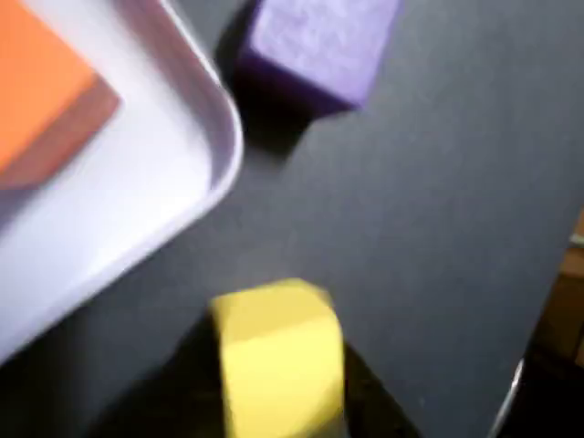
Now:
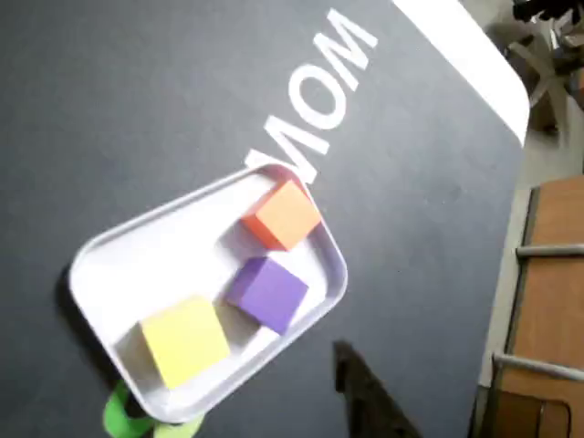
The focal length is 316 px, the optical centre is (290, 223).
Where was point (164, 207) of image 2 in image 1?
out of view
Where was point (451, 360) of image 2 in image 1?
[550, 281]
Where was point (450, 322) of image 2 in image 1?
[559, 218]
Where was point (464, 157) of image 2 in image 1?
out of view
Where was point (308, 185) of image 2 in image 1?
out of view
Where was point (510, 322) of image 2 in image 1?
out of view
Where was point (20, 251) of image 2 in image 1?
out of view
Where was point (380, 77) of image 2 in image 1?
out of view
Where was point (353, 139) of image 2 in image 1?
out of view
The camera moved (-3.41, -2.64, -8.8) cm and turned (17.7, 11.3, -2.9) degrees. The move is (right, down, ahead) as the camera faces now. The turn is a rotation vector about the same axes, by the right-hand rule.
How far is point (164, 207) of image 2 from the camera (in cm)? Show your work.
Same point in image 1: out of view, so can't triangulate
Depth by eye: about 12.6 cm
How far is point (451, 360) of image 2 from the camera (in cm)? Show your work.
Same point in image 1: (550, 281)
Lens distortion: small
With the camera's turn undone = (550, 281) rotated by (-17.7, -11.3, 2.9) degrees = (475, 388)
Disparity in y = 388 - 360 = 28 px
Pixels from centre = 388 - 223 = 165 px
Depth = (focal length * move down - pixels from centre * move ahead) / disparity = (316 * (-2.64) - 165 * (-8.8)) / 28 = (-834.24 - (-1452)) / 28 = 617.76 / 28 = 22.1 cm
